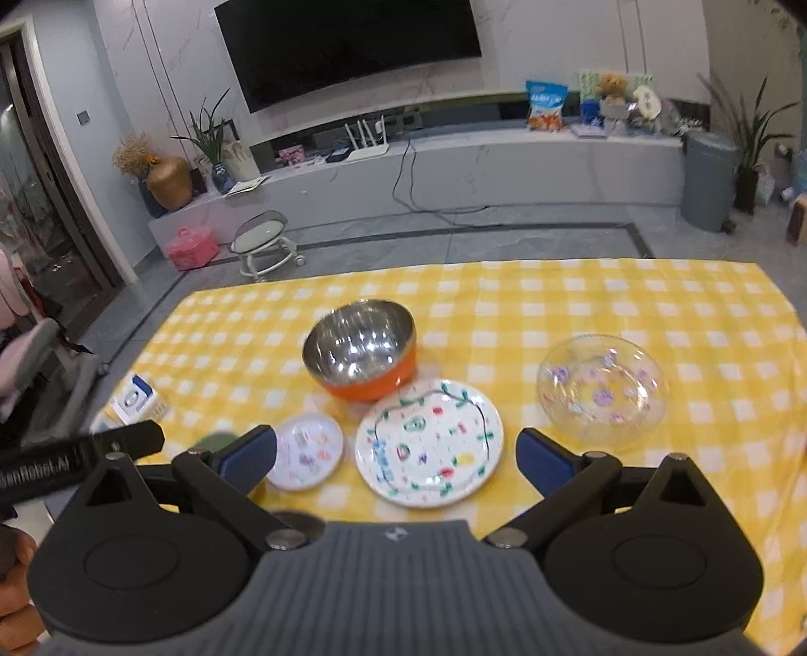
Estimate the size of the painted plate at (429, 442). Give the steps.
Actual size ≈ 14.7 cm
Edges: (356, 443), (503, 443)
Size in pixels = 503 − 356 = 147 px
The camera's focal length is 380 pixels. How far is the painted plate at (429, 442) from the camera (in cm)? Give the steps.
Distance = focal length × actual size / size in pixels = 380 × 14.7 / 147 = 38.0 cm
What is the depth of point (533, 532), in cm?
5.9
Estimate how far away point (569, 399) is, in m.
0.36
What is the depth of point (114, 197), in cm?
194.8
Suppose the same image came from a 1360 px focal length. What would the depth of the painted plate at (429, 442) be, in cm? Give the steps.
Distance = focal length × actual size / size in pixels = 1360 × 14.7 / 147 = 136.0 cm
